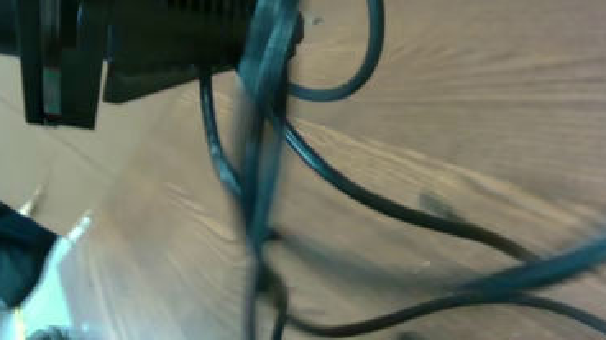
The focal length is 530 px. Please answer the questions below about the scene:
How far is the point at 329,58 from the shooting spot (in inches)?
28.12

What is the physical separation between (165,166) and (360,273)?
1.666 ft

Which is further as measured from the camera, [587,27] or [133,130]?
[133,130]

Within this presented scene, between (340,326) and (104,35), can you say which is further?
(340,326)

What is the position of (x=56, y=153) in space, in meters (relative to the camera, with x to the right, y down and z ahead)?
(-0.450, -0.030, 0.928)

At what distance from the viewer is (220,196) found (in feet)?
2.27

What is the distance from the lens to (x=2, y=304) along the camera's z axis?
342.4 centimetres

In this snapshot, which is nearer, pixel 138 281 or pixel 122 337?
pixel 122 337

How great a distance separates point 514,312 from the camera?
14.20 inches

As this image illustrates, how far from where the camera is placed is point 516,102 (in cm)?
45.9

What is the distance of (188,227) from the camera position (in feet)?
2.32

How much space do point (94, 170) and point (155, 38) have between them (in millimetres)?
873

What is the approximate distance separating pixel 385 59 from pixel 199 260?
12.69 inches

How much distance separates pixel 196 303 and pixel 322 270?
0.596ft

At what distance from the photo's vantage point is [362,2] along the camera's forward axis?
28.98 inches

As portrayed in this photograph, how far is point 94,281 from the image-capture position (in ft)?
2.67

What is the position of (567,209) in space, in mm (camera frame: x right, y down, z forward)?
(175, 26, 378)
